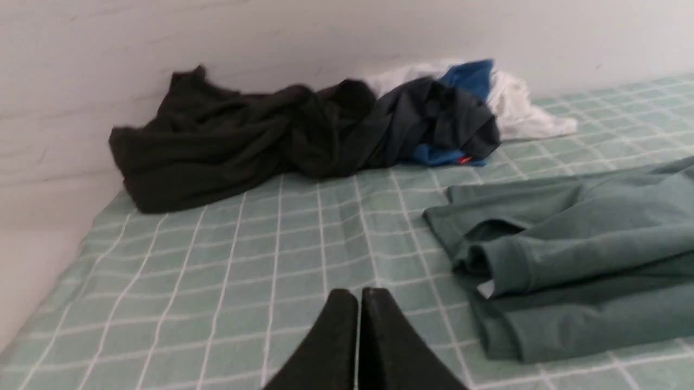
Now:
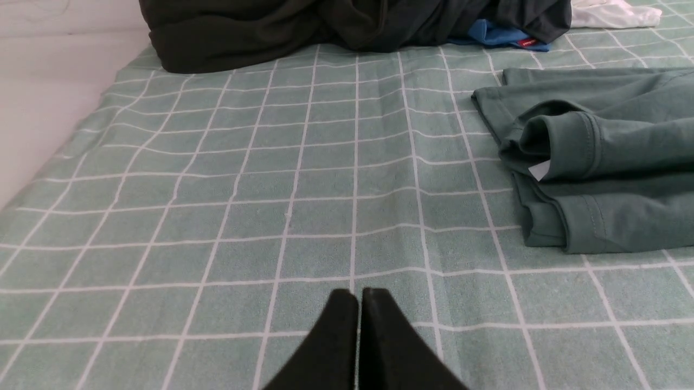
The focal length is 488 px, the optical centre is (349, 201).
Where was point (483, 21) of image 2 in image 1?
[424, 146]
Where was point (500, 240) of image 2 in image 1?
[463, 356]
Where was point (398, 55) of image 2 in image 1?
[354, 179]
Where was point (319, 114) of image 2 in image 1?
[287, 243]
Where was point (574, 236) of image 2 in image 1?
[526, 349]
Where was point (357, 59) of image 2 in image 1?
[317, 186]
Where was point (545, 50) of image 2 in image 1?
[482, 164]
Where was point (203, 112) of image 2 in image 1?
[178, 251]
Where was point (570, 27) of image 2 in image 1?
[501, 142]
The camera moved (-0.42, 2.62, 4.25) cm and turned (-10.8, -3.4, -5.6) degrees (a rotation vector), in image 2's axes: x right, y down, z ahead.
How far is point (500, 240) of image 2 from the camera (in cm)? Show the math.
Match in image 1: (463, 356)
Lens distortion: small
With the camera's turn undone = (463, 356) rotated by (10.8, 3.4, 5.6) degrees = (478, 272)
Shift in y = 272 - 240 = 32 px
Pixels from centre = 272 - 201 = 71 px
Depth = (focal length * move down - pixels from centre * move ahead) / shift = (488 * 2.62 - 71 * 4.25) / 32 = (1278.56 - 301.75) / 32 = 976.81 / 32 = 30.5 cm
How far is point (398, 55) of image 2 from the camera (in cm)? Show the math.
Match in image 1: (354, 179)
Lens distortion: small
With the camera's turn undone = (354, 179) rotated by (10.8, 3.4, 5.6) degrees = (390, 87)
Shift in y = 87 - 55 = 32 px
Pixels from centre = 87 - 201 = -114 px
Depth = (focal length * move down - pixels from centre * move ahead) / shift = (488 * 2.62 - (-114) * 4.25) / 32 = (1278.56 - (-484.5)) / 32 = 1763.06 / 32 = 55.1 cm
